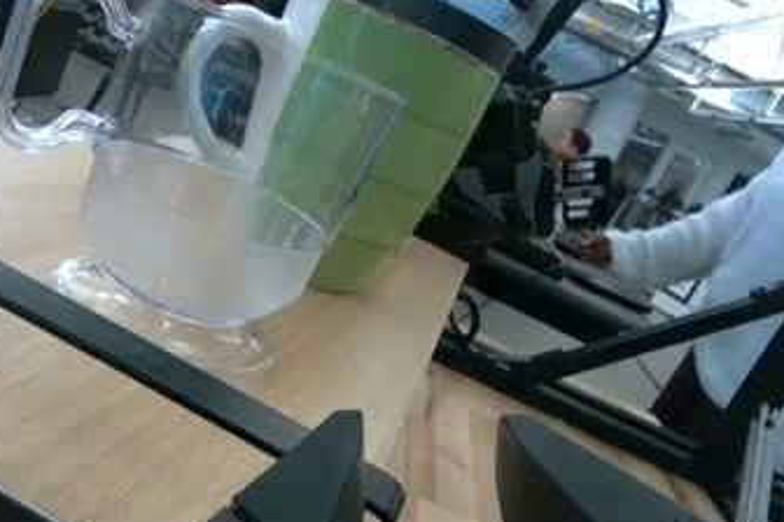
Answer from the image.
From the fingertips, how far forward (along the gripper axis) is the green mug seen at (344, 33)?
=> 0.185 m
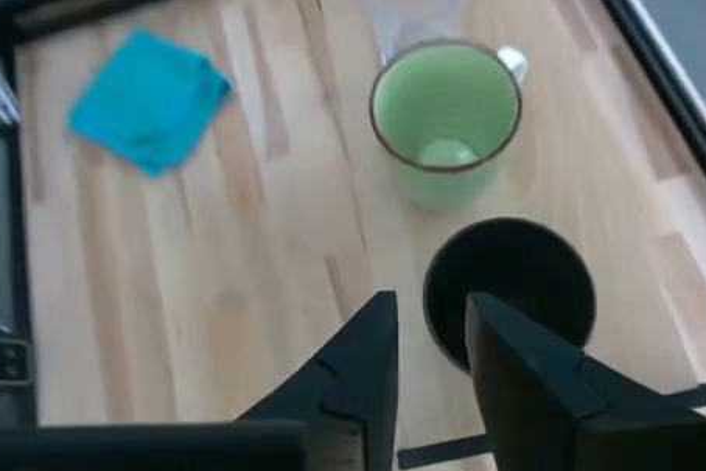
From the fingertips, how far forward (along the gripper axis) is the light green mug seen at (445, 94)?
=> 0.246 m
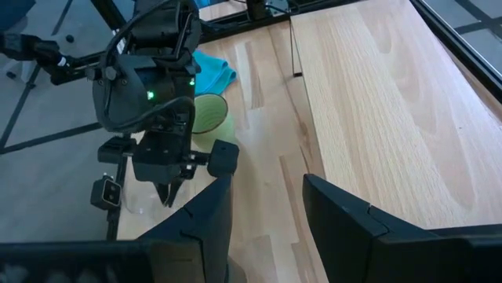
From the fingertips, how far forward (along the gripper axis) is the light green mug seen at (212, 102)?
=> 0.359 m
